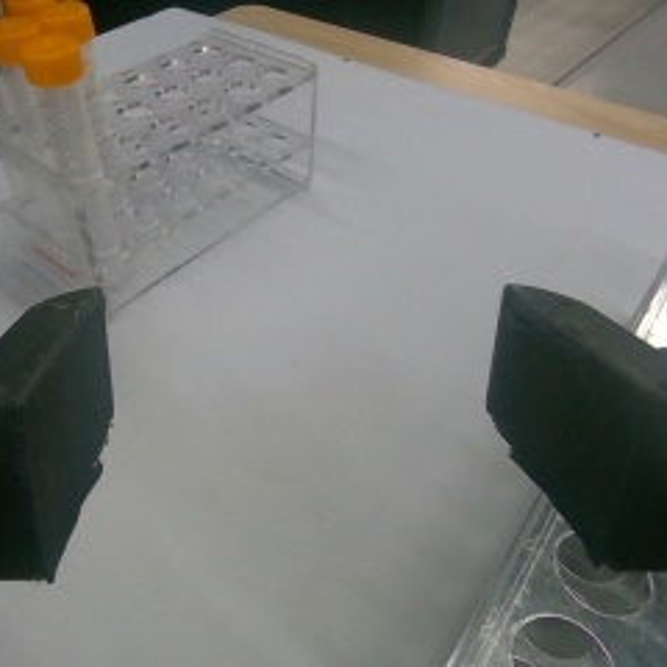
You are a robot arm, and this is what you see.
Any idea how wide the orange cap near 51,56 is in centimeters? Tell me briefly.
Approximately 2 cm.
